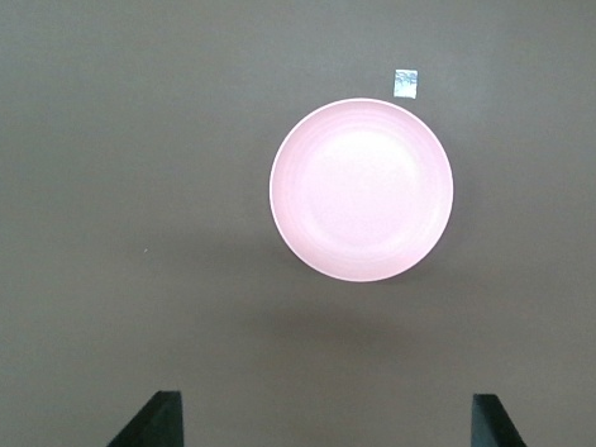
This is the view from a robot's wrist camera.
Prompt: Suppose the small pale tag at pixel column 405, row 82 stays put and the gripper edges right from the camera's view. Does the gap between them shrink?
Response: yes

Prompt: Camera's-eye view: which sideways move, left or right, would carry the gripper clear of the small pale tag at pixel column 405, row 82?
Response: left

